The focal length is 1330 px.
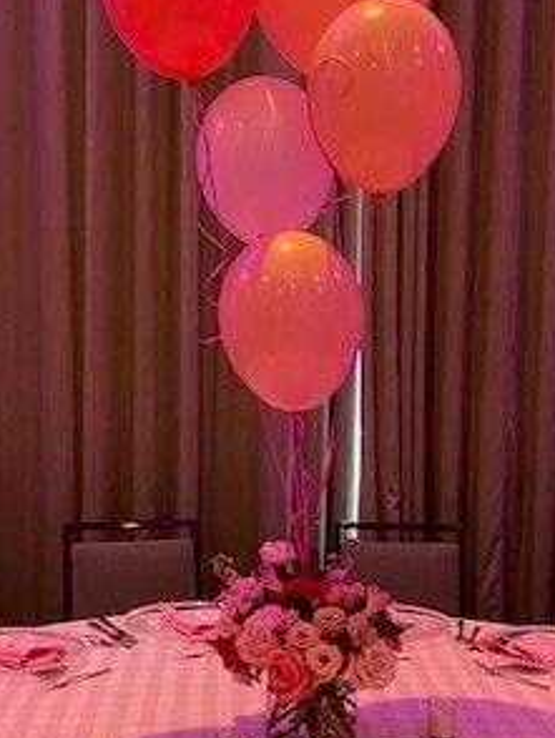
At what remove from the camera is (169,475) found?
3.83 metres

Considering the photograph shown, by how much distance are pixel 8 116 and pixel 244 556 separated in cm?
140

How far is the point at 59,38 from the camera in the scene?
3.67 meters

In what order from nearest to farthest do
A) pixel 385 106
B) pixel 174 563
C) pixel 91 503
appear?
pixel 385 106 < pixel 174 563 < pixel 91 503

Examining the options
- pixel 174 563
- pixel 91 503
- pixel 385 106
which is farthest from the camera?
pixel 91 503

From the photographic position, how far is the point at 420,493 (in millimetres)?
3916

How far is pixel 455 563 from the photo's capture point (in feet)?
10.3

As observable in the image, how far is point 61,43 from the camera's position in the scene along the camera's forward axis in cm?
368

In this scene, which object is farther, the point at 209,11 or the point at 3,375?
the point at 3,375

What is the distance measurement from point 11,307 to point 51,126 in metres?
0.51

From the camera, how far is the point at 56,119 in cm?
368

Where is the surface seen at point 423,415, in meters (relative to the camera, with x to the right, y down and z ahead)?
(0.43, 0.14, 3.91)

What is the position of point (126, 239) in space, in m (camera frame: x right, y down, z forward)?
(-0.43, -0.36, 3.79)

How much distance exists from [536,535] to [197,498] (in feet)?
3.34

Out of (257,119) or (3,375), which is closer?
(257,119)

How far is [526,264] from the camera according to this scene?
3973 millimetres

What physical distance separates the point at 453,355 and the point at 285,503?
26.1 inches

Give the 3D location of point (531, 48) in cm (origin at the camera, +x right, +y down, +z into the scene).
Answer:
(73, -92, 393)

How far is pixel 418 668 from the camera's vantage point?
7.67 ft

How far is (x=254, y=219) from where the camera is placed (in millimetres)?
2186

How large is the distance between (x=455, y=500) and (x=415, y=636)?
1.41 metres

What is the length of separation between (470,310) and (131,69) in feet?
3.91

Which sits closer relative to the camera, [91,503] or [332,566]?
[332,566]
